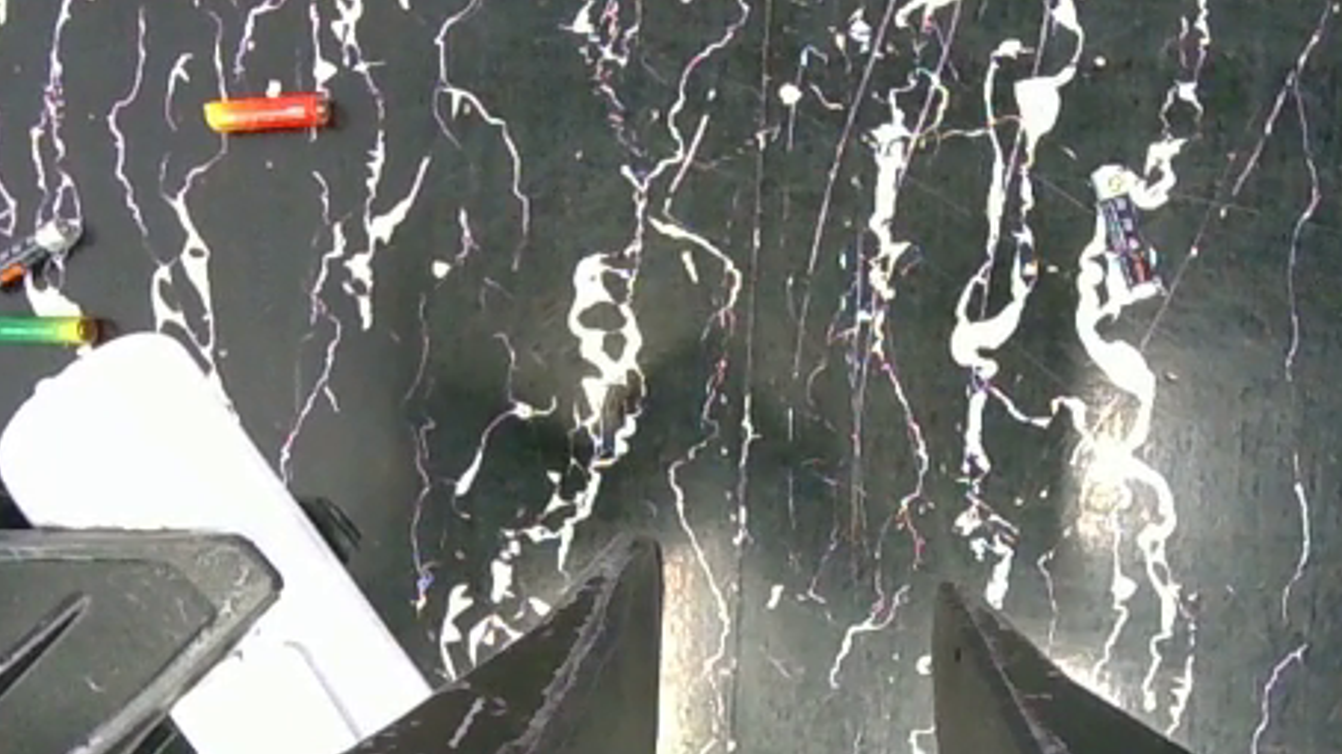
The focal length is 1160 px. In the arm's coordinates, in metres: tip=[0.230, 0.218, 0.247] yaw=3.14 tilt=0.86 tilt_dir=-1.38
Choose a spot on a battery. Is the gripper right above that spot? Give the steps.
Battery: pixel (54, 238)
Where the gripper would land: (978, 506)
Offset right in the picture: about -0.334 m
Offset up in the picture: about 0.099 m
Picture right, in the arm's axes = (cos(yaw), sin(yaw)) = (cos(3.14), sin(3.14)) = (-1.000, 0.002)
Picture up, in the arm's axes = (-sin(yaw), cos(yaw)) = (-0.002, -1.000)
Move = offset right * picture right + offset up * picture up = -0.334 * (-1.000, 0.002) + 0.099 * (-0.002, -1.000) = (0.334, -0.100) m
New position = tip + move = (0.230, 0.218) + (0.334, -0.100) = (0.564, 0.118) m
Length of the move = sqrt(0.334^2 + (-0.100)^2) = 0.349 m
Lined up (within 0.02 m)? 0.349 >= 0.02, so no
